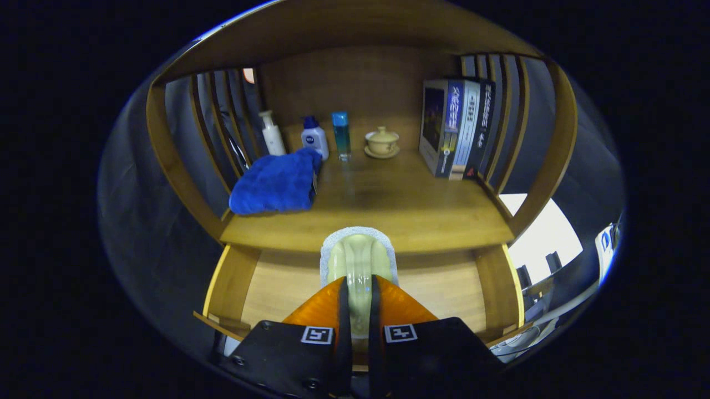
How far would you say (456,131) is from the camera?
30.0 cm

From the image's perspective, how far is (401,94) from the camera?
398 mm

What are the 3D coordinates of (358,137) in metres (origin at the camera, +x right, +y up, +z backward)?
(-0.003, 0.243, -0.514)

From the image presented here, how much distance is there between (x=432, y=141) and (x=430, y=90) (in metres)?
0.156

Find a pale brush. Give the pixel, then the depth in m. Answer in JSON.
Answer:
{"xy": [358, 260], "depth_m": 0.161}

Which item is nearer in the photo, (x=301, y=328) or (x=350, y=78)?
(x=301, y=328)

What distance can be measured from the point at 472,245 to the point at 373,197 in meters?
0.212

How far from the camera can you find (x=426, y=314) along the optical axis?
0.260 ft

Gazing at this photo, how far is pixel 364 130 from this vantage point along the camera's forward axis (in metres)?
0.495

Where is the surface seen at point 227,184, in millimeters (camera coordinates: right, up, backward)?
(-285, 56, -312)

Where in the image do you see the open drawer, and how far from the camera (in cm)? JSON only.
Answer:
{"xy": [277, 288], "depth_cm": 33.0}

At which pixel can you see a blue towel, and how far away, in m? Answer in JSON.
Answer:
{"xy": [274, 183], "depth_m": 0.310}

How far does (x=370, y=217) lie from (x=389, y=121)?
0.347 metres

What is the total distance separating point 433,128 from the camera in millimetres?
371

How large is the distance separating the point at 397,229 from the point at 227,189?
363mm

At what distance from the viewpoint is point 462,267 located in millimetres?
336

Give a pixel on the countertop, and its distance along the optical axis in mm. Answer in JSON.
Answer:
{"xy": [399, 205], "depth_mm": 334}

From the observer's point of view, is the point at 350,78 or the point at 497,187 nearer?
the point at 497,187

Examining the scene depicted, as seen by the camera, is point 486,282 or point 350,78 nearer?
point 486,282

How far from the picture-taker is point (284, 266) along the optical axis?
14.77 inches

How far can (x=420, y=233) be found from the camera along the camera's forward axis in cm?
27.9
